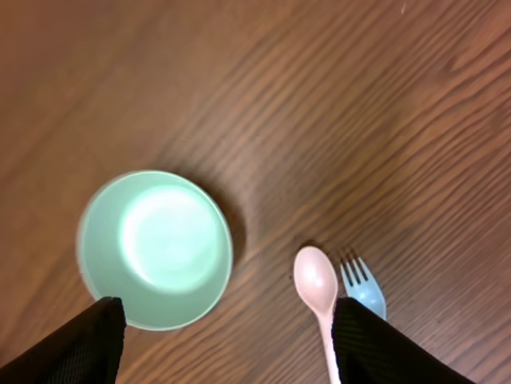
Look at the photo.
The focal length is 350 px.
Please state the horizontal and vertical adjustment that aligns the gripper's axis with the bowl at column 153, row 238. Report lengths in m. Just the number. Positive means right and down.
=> [-0.063, 0.095]
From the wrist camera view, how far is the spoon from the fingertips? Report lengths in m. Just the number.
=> 0.198
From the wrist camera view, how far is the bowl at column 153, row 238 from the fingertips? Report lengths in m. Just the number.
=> 0.222
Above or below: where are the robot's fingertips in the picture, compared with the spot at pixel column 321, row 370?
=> above
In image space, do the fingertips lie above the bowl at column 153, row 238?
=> no
